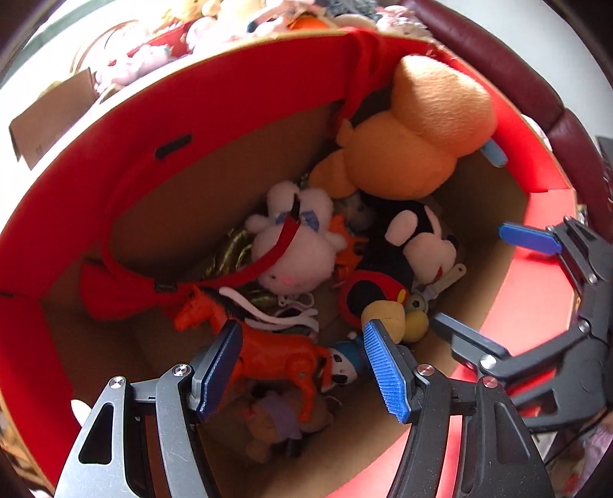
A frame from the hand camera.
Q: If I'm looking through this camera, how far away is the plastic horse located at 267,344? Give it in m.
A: 0.207 m
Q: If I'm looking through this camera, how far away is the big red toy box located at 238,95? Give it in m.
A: 0.118 m
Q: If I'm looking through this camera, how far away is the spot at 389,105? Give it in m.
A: 0.199 m
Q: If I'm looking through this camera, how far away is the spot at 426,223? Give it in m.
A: 0.227 m
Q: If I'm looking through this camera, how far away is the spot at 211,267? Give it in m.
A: 0.265 m
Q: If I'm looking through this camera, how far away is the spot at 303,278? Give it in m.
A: 0.227 m
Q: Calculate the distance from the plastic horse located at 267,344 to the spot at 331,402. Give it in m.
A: 0.118 m
